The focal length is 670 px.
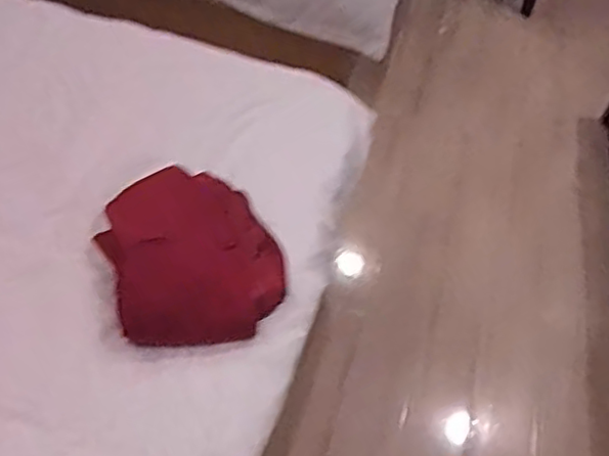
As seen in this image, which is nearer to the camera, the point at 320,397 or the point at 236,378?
the point at 236,378

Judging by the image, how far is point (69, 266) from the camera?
1.113 metres

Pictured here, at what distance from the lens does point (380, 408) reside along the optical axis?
5.609 feet

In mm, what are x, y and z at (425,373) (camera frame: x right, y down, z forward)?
(315, 380, 1743)

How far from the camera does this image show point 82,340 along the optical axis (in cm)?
102.7

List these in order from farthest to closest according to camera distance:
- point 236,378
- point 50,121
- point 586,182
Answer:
point 586,182, point 50,121, point 236,378

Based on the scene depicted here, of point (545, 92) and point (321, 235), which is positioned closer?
point (321, 235)

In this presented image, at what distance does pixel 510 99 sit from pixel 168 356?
1.699 metres

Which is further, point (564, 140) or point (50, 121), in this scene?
point (564, 140)

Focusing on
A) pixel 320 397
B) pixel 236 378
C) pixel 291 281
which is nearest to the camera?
pixel 236 378

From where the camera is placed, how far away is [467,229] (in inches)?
82.03

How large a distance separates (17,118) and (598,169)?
175.3cm

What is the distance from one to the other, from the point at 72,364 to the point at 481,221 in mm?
1426

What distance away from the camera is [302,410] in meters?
1.568

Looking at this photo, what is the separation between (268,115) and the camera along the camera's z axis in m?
1.453

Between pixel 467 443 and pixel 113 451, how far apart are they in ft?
3.148

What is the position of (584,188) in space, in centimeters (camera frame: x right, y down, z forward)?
(87.3, -12.3, 209.3)

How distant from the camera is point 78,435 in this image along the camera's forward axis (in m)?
0.938

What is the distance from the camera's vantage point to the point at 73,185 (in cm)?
127.4

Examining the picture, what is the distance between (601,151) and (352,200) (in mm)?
856

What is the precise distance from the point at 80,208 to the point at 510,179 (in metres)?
1.416

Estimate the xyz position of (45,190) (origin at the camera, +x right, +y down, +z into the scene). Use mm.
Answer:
(-493, -71, 1258)

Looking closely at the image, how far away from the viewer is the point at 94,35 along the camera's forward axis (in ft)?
5.010
